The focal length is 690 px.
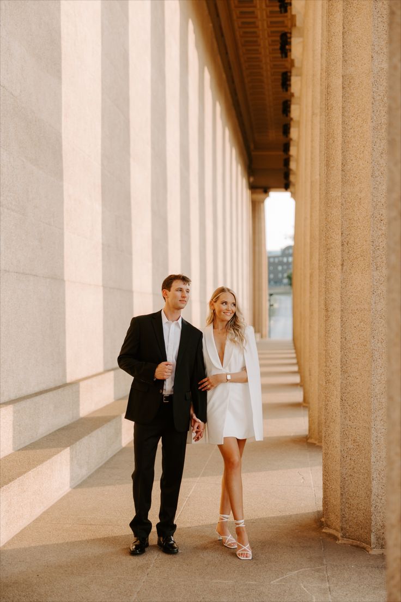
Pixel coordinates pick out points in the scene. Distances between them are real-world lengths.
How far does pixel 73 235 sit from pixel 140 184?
5.11 metres

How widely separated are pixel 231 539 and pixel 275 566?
56 centimetres

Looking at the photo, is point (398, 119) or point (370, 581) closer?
point (398, 119)

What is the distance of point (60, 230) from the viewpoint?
996 cm

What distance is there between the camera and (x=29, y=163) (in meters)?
8.72

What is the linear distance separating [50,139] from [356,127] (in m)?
5.08

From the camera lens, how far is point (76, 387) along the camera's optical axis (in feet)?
32.6

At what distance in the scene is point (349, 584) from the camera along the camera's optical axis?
196 inches

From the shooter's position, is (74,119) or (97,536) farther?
(74,119)

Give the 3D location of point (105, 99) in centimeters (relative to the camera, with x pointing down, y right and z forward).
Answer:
(-369, -173, 1266)

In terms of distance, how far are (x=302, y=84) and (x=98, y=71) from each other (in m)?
9.97

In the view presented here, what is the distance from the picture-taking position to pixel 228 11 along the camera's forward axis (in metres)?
30.7

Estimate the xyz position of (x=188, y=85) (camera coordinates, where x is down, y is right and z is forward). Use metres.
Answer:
(-7.19, -0.39, 23.08)

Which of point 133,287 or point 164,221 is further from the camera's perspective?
point 164,221

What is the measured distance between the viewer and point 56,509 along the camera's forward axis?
7.03m

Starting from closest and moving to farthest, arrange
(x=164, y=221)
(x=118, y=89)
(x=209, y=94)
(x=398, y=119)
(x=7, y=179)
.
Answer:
(x=398, y=119)
(x=7, y=179)
(x=118, y=89)
(x=164, y=221)
(x=209, y=94)

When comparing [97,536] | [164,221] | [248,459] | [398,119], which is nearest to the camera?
[398,119]

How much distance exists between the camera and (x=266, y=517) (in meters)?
6.71

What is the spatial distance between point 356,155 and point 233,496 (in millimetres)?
3031

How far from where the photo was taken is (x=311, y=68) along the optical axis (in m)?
14.5

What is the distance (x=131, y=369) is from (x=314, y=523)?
2.43 m

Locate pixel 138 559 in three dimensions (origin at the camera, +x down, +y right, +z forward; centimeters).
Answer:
(205, -49, 549)

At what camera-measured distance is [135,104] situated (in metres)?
15.1
